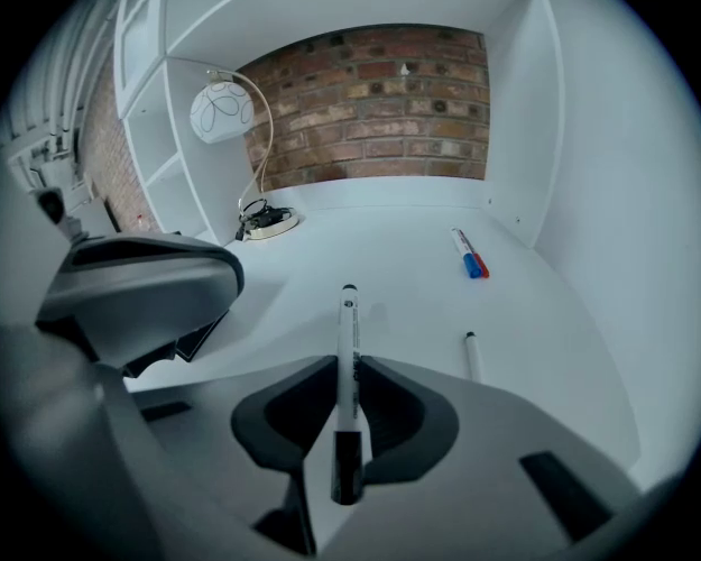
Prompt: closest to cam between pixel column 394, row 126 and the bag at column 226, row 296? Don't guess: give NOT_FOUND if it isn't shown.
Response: NOT_FOUND

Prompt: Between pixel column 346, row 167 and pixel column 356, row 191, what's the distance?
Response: Around 10.8 centimeters.

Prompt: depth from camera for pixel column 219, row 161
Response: Around 31.0 centimeters.

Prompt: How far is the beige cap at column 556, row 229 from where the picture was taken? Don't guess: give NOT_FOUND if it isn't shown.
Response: NOT_FOUND

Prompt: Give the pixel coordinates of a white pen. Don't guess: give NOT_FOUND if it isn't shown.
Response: column 349, row 324

